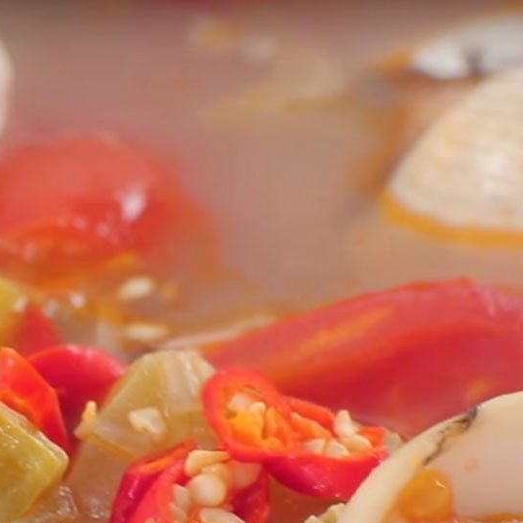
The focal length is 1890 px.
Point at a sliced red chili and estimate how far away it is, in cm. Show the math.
Position in the image: (291, 435)
Endpoints: (203, 392), (368, 472)
Span in pixels = √((368 - 203)² + (472 - 392)²) = 183 px
Physical span ≈ 1.7 cm
Depth = focal length · physical span / span in pixels = 1890 · 1.7 / 183 = 17.6 cm
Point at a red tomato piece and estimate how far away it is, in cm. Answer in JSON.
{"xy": [67, 201], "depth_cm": 24.4}
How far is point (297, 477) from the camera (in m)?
0.173
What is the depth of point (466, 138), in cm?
24.3
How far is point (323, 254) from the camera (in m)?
0.238
